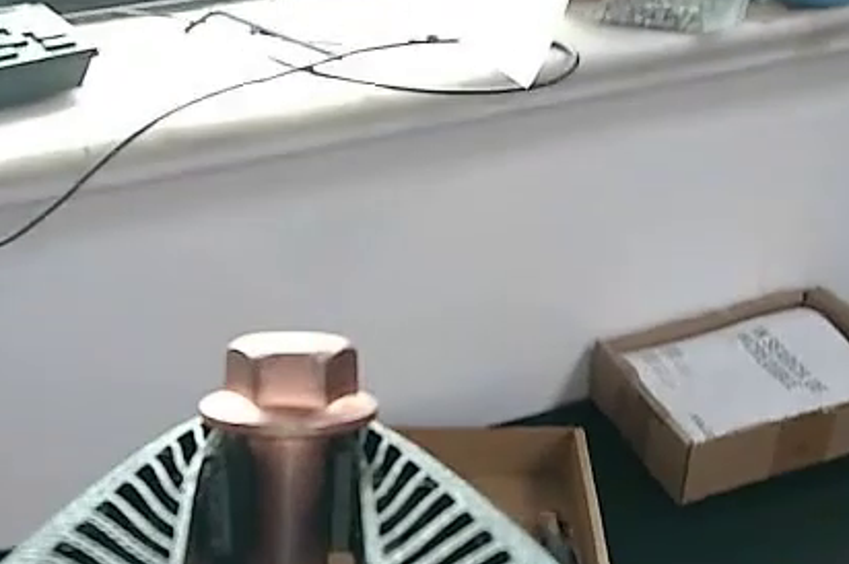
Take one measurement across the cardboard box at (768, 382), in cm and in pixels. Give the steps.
Physical size ≈ 11.8 cm
Opposite edges: (746, 303), (793, 468)
Size in pixels = √((793 − 746)² + (468 − 303)²) = 172 px
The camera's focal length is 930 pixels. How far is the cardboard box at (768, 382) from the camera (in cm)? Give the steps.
Depth = focal length × physical size / size in pixels = 930 × 11.8 / 172 = 63.8 cm
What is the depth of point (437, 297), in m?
0.56
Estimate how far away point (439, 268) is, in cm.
54.9
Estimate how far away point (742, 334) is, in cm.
70.3
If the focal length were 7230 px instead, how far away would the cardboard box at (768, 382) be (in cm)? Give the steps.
Depth = focal length × physical size / size in pixels = 7230 × 11.8 / 172 = 496.0 cm
